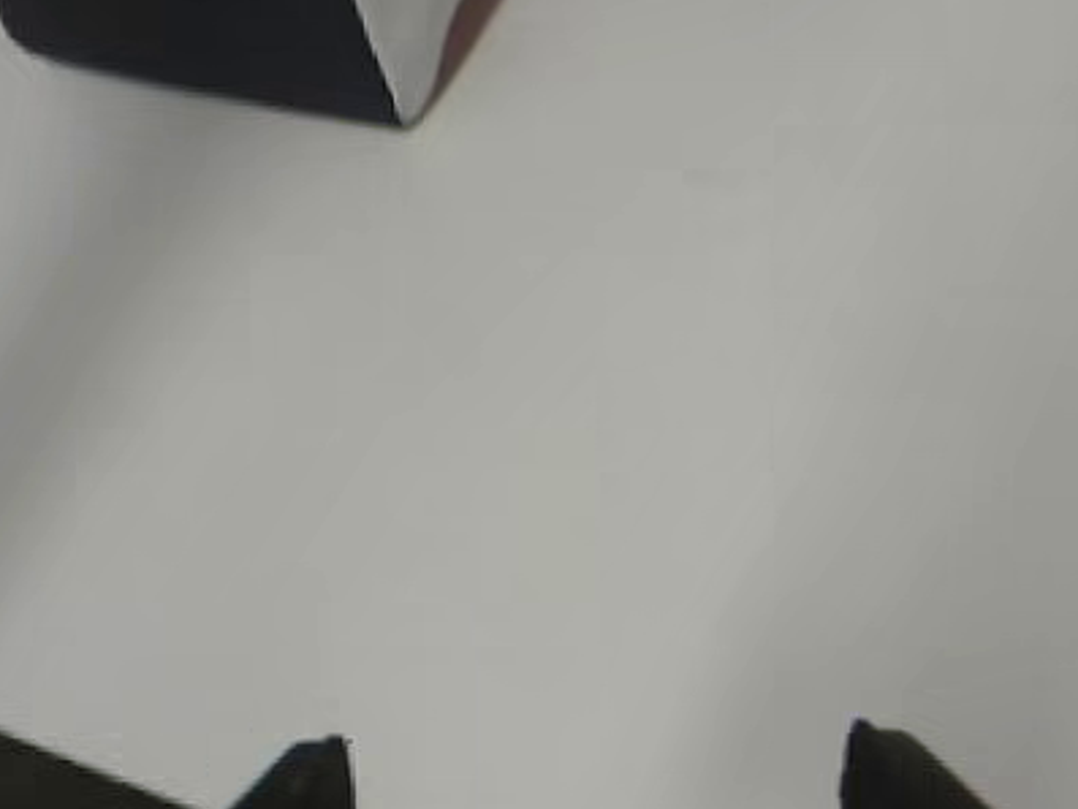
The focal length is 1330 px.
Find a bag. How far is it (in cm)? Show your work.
Location: (221, 23)
Edge pixels: (12, 40), (479, 40)
Apparent size = 479 - 12 = 467 px
Real size ≈ 14.6 cm
Distance = focal length * real size / apparent size = 1330 * 14.6 / 467 = 41.6 cm
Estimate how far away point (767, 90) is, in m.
0.427
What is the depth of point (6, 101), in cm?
45.0
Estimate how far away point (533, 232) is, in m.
0.417
